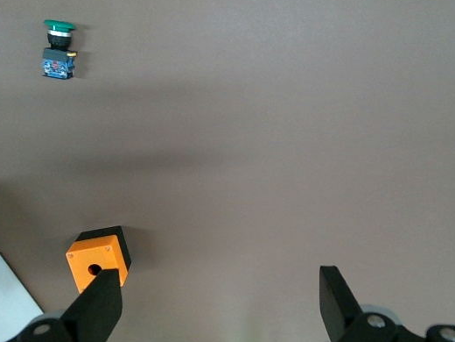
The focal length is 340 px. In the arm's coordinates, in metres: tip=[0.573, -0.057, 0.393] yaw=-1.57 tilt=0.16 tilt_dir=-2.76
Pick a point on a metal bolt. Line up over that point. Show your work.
Metal bolt: pixel (449, 334)
Where the gripper would land: (218, 122)
Offset right in the picture: about 0.064 m
Offset up in the picture: about 0.025 m (measured in the arm's xy plane; from this camera angle, the point appears below the landing spot)
Picture right, in the arm's axes = (cos(yaw), sin(yaw)) = (cos(-1.57), sin(-1.57)) = (0.001, -1.000)
Picture up, in the arm's axes = (-sin(yaw), cos(yaw)) = (1.000, 0.001)
Move = offset right * picture right + offset up * picture up = 0.064 * (0.001, -1.000) + 0.025 * (1.000, 0.001) = (0.025, -0.064) m
Target = tip + move = (0.573, -0.057) + (0.025, -0.064) = (0.598, -0.121) m
Length of the move = sqrt(0.025^2 + (-0.064)^2) = 0.069 m
Lined up before the move (within 0.02 m)? 0.069 >= 0.02, so no
